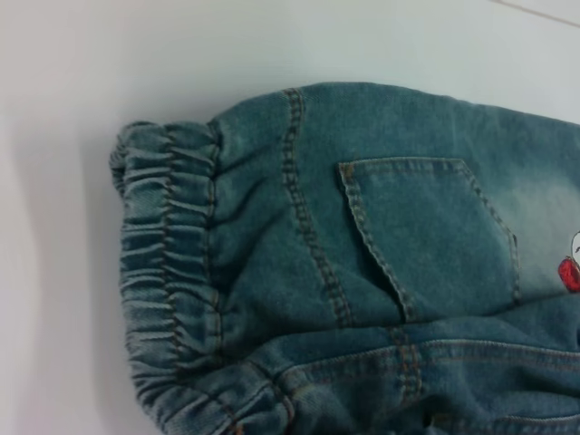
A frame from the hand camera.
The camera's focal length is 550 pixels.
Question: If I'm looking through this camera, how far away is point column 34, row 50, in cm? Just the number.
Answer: 24.0

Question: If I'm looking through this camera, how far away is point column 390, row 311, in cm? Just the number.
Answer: 27.2

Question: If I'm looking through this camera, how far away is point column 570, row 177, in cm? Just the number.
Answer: 43.3

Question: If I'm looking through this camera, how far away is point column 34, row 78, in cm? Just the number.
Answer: 23.5

